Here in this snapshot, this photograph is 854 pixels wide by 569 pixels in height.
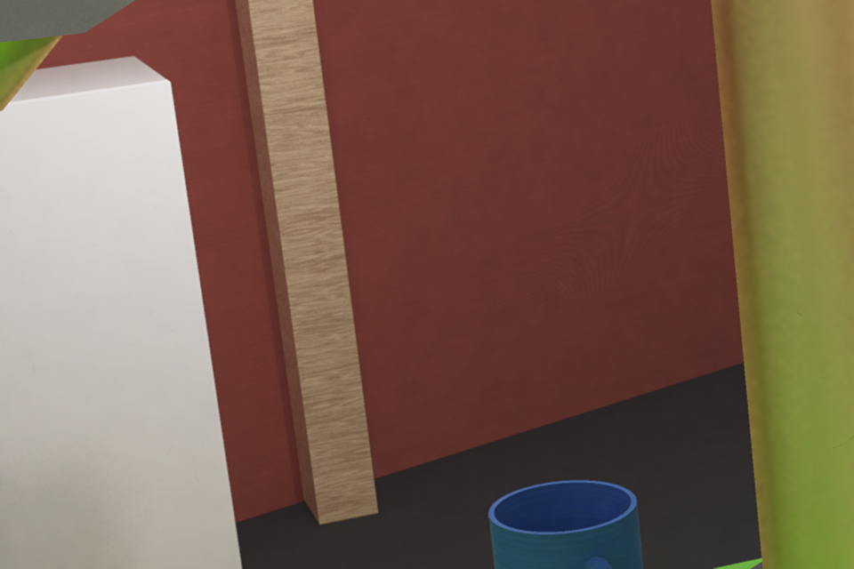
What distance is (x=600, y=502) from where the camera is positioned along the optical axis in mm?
1070

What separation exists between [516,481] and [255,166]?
0.949 meters

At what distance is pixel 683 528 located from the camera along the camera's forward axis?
3832 millimetres

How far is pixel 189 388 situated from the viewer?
3.046m

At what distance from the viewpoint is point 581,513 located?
3.535 feet

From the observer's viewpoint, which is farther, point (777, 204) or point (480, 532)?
point (480, 532)

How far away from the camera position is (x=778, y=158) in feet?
1.907

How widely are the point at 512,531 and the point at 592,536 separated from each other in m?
0.045

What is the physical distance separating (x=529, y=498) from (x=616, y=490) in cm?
5.2

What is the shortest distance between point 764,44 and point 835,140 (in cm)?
3.7

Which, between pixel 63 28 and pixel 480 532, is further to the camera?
pixel 480 532

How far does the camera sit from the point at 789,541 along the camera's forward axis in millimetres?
618

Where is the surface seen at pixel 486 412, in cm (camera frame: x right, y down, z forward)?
(14.7, 31.8, 452.3)

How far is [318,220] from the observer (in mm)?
3962

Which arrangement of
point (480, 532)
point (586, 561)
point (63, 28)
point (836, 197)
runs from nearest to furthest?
point (63, 28)
point (836, 197)
point (586, 561)
point (480, 532)

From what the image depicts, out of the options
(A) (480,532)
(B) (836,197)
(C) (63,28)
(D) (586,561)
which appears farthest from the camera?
(A) (480,532)

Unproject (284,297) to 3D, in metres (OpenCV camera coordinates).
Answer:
(-0.318, 0.029, 4.044)

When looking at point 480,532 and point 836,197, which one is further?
point 480,532

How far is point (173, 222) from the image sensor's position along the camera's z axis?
298.5 centimetres

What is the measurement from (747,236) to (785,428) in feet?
0.216

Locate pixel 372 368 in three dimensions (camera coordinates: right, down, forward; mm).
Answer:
(-130, 200, 4328)

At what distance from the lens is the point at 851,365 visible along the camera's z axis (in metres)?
0.587

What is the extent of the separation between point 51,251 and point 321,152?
1.087 m
